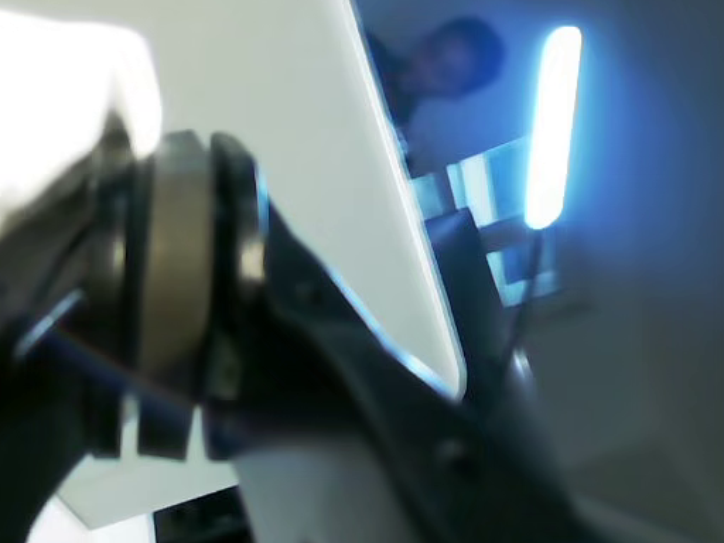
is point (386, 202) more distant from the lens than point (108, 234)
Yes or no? Yes.
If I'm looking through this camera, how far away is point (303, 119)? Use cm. 52.2 centimeters.
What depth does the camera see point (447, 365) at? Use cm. 69.2 centimeters.
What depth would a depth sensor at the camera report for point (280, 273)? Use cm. 9.3 centimeters.
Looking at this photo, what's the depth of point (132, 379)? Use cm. 9.5 centimeters.
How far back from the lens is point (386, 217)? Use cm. 58.6 centimeters.
